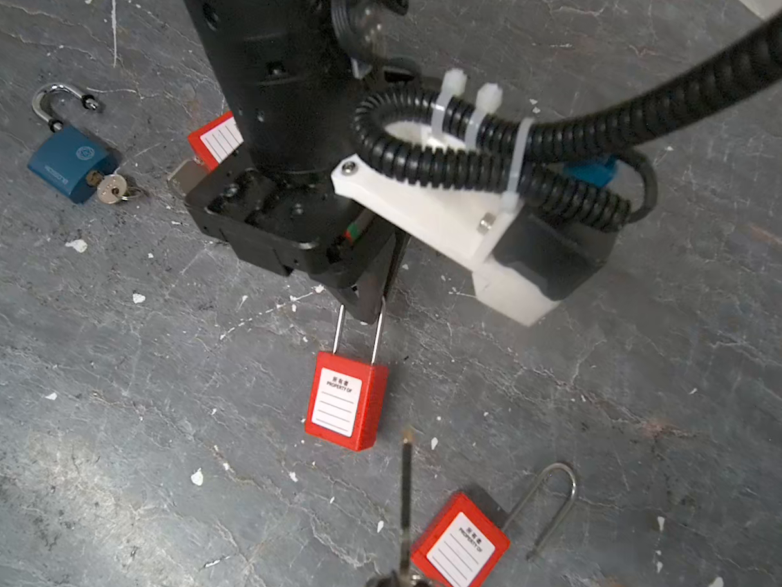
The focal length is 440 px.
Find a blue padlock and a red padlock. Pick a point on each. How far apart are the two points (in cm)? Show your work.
Blue padlock: at (71, 161), depth: about 27.5 cm
Red padlock: at (349, 383), depth: about 25.3 cm
Difference across the image: about 22.0 cm
Depth difference = 27.5 - 25.3 = 2.2 cm
Distance = sqrt(difference across the image^2 + depth difference^2) = sqrt(22.0^2 + 2.2^2) = 22.1 cm
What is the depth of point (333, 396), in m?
0.253
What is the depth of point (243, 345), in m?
0.275
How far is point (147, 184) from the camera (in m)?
0.292
